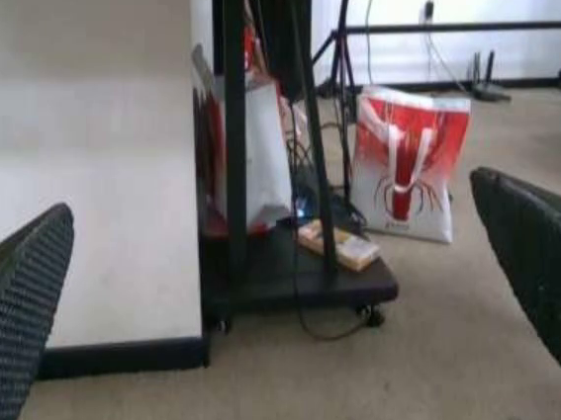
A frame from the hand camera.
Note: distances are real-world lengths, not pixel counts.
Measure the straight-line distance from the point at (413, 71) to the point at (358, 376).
Approximately 2442 mm.
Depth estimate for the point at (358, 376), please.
Approximately 961 mm.
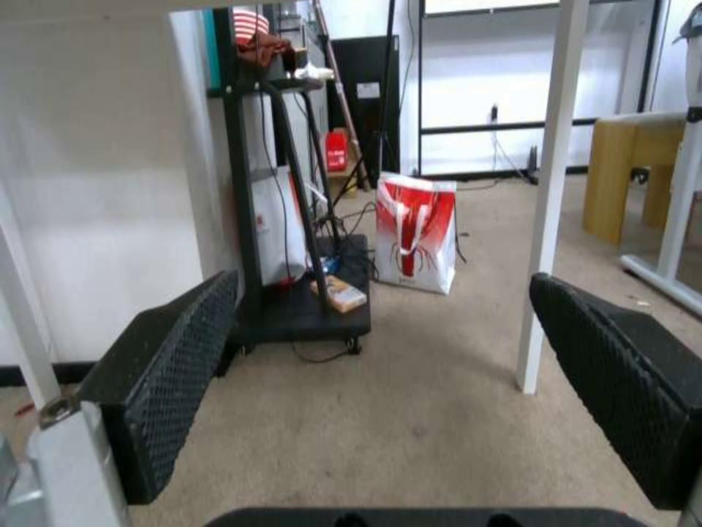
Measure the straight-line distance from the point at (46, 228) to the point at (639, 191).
Approximately 2973 mm.
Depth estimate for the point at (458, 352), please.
Approximately 1017 mm.
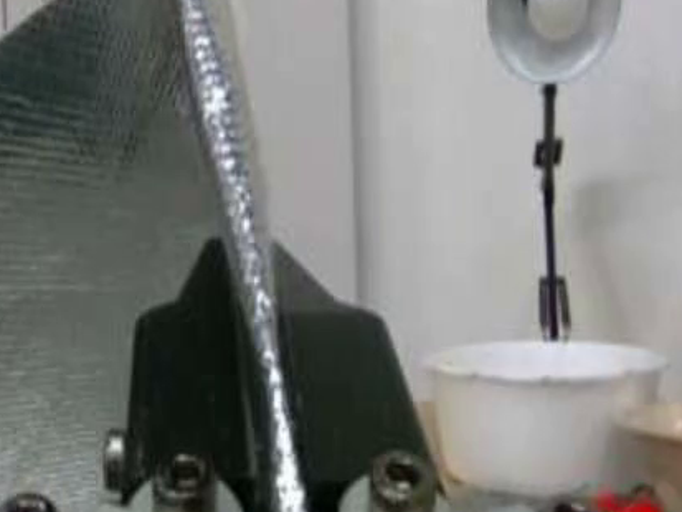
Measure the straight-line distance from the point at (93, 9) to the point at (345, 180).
Approximately 1471 mm.
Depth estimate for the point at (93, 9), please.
Approximately 153 mm.
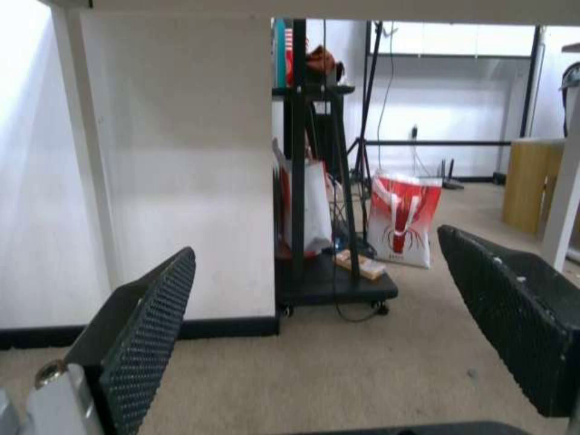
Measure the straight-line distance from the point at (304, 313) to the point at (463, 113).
Approximately 2828 mm.
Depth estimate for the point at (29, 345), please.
Approximately 870 mm.
